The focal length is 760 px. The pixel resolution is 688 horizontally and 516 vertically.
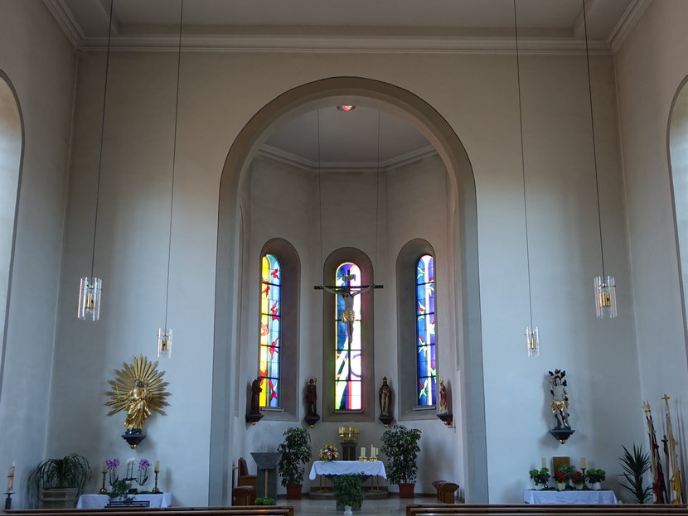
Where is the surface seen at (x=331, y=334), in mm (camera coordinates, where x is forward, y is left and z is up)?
(17362, 271, -1754)

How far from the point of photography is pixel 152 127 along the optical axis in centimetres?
1191

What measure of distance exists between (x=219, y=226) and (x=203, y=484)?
12.4 feet

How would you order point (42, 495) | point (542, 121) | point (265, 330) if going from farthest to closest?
point (265, 330) → point (542, 121) → point (42, 495)

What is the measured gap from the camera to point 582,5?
11.6 meters

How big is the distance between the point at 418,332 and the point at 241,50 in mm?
7635

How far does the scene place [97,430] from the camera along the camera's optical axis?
10.7 m

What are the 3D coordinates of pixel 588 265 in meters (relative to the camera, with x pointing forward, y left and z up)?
(11.34, -3.70, -0.11)

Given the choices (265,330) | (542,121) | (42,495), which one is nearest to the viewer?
(42,495)

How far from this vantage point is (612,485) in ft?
34.5

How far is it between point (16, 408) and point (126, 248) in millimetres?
2817

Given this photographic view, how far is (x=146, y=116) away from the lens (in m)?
11.9

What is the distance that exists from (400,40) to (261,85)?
7.68ft

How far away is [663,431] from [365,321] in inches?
326

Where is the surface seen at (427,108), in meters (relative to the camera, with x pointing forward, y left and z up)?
(12.01, -1.32, 2.36)

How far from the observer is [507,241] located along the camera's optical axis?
11436 millimetres

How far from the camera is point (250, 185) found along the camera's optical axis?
1637cm

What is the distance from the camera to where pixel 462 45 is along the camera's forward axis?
482 inches

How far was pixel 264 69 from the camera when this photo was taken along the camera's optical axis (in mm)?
12216

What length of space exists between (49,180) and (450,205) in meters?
7.37

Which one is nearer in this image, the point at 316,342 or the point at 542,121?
the point at 542,121

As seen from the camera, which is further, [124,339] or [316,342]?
[316,342]

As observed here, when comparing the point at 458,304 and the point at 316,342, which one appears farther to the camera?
the point at 316,342
